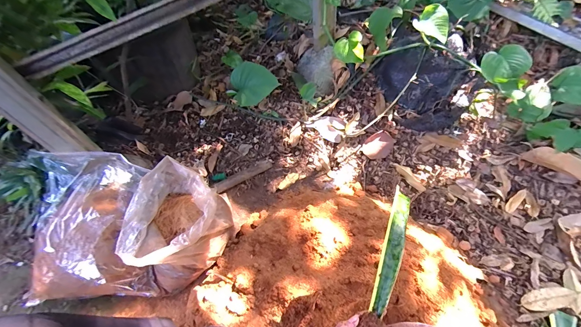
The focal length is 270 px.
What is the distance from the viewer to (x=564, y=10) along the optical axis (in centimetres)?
95.0

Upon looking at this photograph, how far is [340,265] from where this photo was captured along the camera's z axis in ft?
2.144

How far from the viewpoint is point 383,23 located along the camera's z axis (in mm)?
891

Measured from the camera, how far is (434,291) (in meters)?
0.587

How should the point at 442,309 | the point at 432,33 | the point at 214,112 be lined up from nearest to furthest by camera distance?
the point at 442,309 < the point at 432,33 < the point at 214,112

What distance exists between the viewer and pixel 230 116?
0.993 m

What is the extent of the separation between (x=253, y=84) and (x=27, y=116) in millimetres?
549

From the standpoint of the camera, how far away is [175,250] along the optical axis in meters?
0.526

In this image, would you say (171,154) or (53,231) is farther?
(171,154)

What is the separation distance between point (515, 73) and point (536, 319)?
1.970 ft

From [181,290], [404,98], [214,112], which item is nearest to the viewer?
[181,290]

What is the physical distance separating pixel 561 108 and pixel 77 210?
1388mm

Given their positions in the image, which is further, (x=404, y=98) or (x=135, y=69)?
(x=404, y=98)

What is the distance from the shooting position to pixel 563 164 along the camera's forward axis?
73.9cm

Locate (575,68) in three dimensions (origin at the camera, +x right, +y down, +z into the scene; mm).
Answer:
(798, -267, 747)

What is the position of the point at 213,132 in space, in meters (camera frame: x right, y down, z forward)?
(-0.274, -0.110, 0.962)

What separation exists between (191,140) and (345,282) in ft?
2.219

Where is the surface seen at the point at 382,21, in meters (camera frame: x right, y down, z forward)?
(0.305, -0.472, 0.893)

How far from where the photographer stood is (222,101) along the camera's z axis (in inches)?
40.72

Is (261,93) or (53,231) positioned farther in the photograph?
(261,93)

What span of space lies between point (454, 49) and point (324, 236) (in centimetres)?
67.4

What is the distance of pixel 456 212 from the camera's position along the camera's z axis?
2.460ft

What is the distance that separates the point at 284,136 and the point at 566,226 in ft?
2.693
